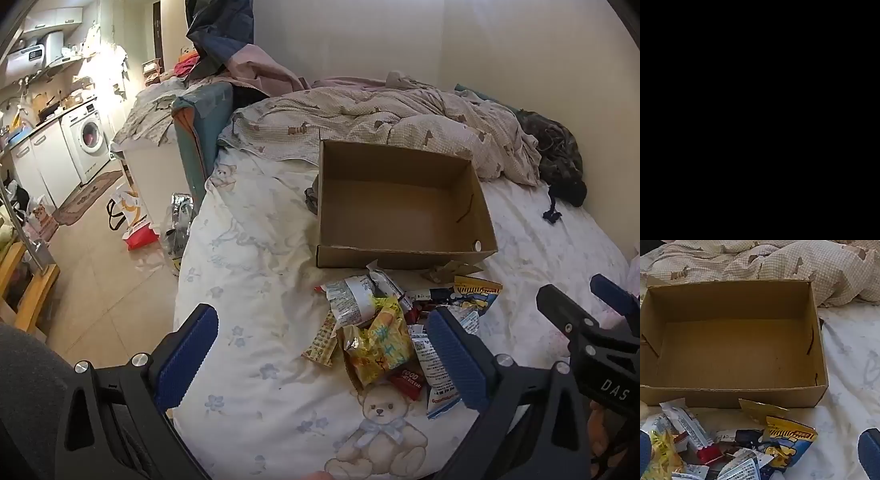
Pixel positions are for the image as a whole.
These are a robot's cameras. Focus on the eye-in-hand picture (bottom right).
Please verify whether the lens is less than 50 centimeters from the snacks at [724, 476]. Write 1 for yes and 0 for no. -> 1
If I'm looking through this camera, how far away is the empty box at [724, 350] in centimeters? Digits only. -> 44.4
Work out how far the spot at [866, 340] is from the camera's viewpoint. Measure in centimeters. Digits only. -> 49.0
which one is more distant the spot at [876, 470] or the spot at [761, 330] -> spot at [761, 330]
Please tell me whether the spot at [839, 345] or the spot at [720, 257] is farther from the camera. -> spot at [720, 257]
